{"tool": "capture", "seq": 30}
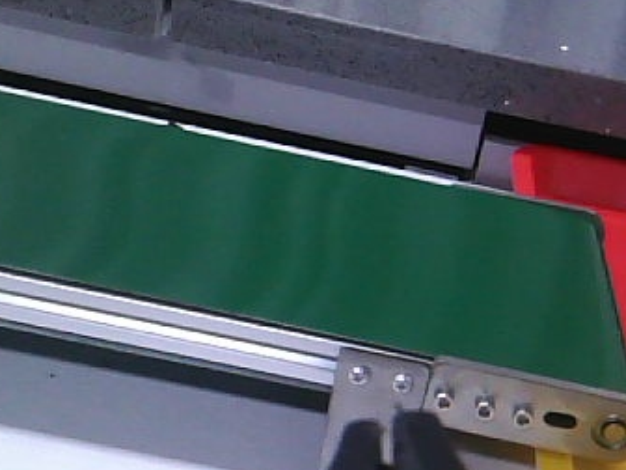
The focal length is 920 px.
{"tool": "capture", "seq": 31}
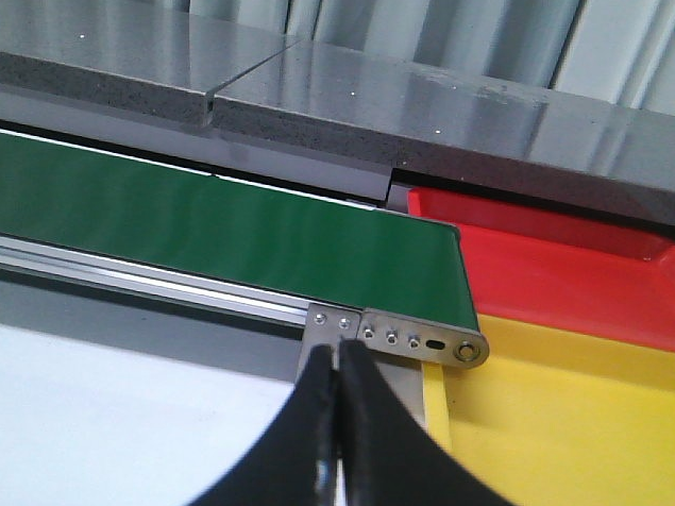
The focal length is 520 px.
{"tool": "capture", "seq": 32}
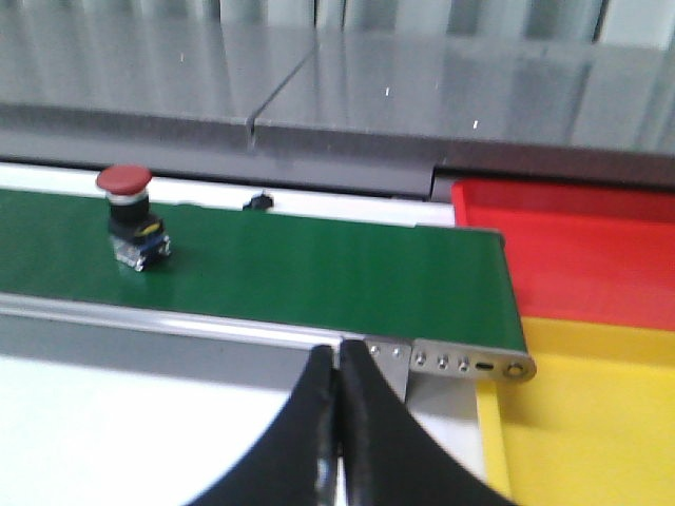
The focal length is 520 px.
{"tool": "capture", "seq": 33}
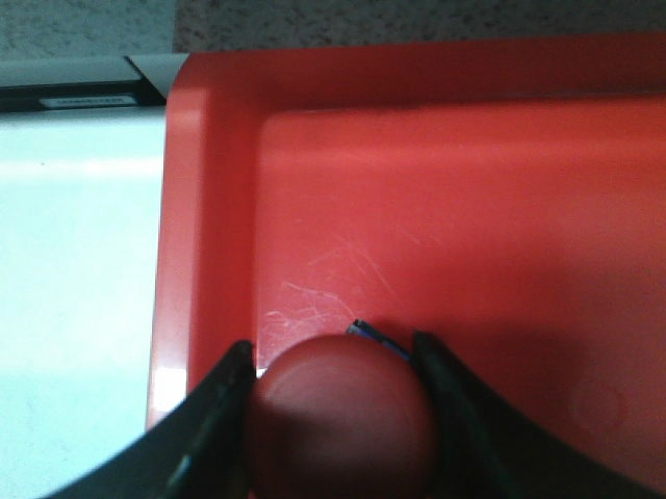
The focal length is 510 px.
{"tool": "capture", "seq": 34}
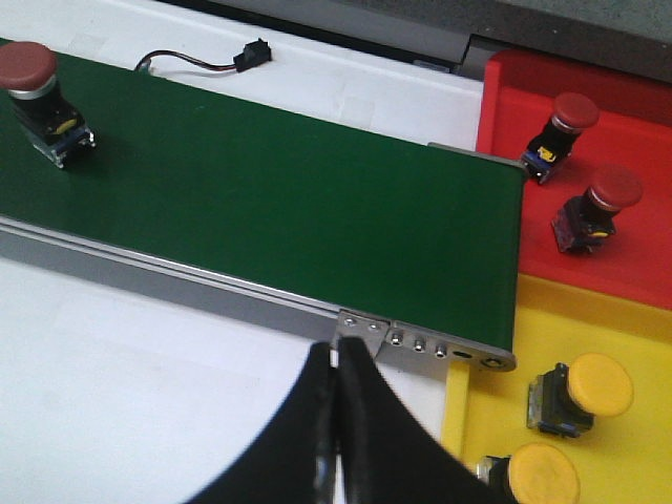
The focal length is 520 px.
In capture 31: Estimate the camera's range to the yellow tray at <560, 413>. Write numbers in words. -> Three hundred seventy-four millimetres
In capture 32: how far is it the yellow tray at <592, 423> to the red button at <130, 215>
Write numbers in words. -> Three hundred seventy-three millimetres
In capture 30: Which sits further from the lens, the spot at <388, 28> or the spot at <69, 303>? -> The spot at <388, 28>
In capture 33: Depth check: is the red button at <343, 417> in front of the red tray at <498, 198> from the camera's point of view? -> Yes
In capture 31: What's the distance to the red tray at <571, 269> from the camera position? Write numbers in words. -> Five hundred eighty-two millimetres
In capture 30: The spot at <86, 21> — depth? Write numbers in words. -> Six hundred thirty millimetres
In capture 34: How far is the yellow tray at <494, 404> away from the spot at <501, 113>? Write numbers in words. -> Two hundred eighty-nine millimetres
